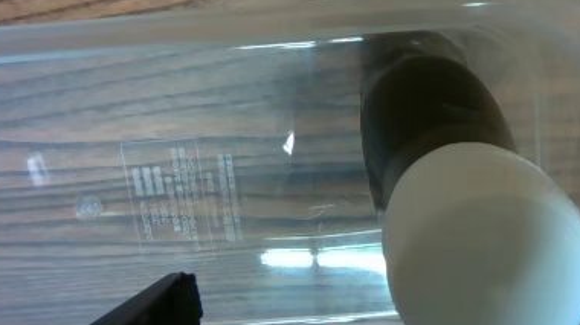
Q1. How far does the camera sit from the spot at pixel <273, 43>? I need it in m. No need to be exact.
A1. 0.18 m

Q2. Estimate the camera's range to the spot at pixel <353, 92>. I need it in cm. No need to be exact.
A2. 18 cm

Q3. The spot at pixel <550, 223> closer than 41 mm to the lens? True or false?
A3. false

